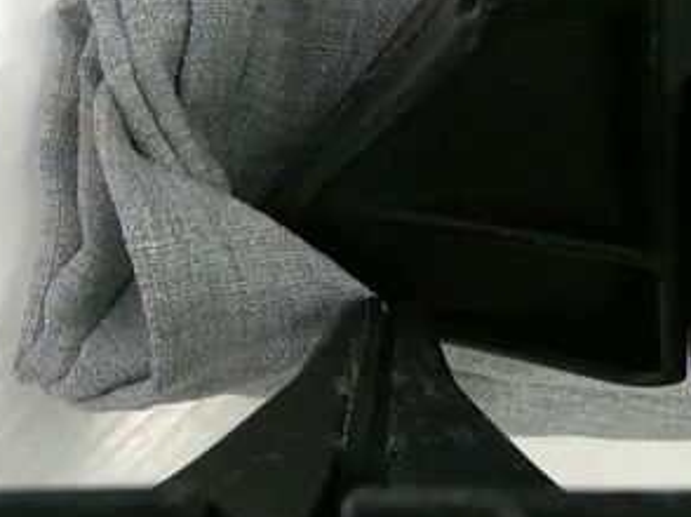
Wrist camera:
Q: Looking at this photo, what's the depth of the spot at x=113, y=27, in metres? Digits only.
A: 0.150
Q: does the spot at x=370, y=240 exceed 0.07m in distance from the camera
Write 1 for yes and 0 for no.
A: 1
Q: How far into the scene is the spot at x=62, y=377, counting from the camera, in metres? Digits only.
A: 0.166
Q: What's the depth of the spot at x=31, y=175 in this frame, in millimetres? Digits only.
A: 166
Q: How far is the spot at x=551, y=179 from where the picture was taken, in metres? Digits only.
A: 0.127
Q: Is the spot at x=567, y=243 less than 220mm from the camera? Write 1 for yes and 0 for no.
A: 1
